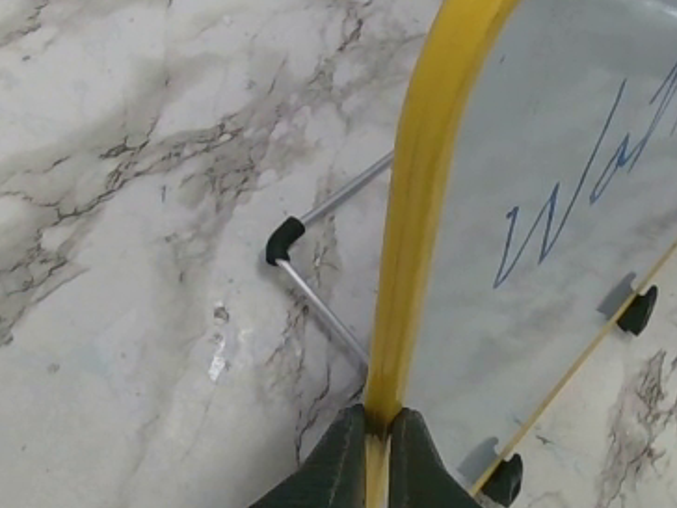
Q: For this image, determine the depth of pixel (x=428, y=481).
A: 0.099 m.
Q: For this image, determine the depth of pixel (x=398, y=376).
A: 0.130 m.
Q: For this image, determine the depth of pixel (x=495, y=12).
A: 0.094 m.
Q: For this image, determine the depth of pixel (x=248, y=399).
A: 0.332 m.
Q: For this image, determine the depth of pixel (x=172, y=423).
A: 0.317 m.
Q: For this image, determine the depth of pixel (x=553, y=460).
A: 0.368 m.
